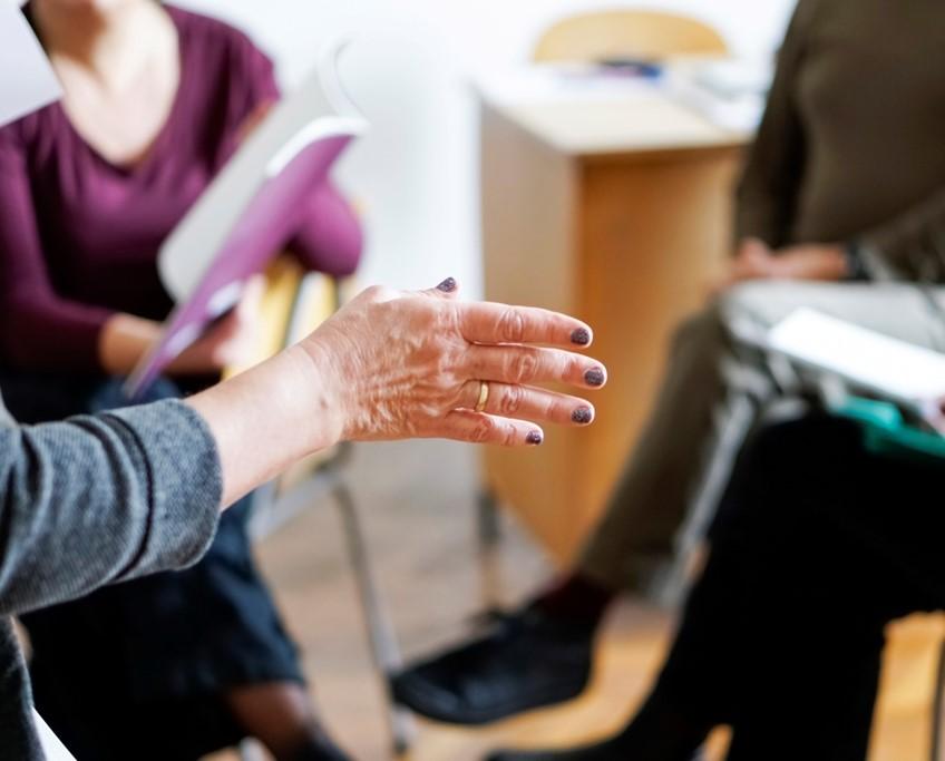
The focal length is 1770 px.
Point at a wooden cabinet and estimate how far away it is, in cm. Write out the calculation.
Pixel: (601, 266)
Opposite edges: (561, 561), (621, 96)
Size in pixels = √((621 - 561)² + (561 - 96)²) = 469 px
Physical size ≈ 59.1 cm
Depth = focal length × physical size / size in pixels = 1770 × 59.1 / 469 = 223.0 cm
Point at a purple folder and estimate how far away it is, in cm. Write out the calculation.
Pixel: (245, 216)
Opposite edges: (125, 390), (332, 59)
Size in pixels = √((332 - 125)² + (390 - 59)²) = 390 px
Physical size ≈ 35.7 cm
Depth = focal length × physical size / size in pixels = 1770 × 35.7 / 390 = 162.0 cm
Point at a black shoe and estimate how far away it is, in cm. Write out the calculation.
Pixel: (502, 671)
Opposite edges: (399, 702), (591, 644)
Size in pixels = √((591 - 399)² + (702 - 644)²) = 201 px
Physical size ≈ 21.5 cm
Depth = focal length × physical size / size in pixels = 1770 × 21.5 / 201 = 189.3 cm
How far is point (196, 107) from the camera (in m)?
1.805
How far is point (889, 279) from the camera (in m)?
1.949
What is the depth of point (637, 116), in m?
2.233
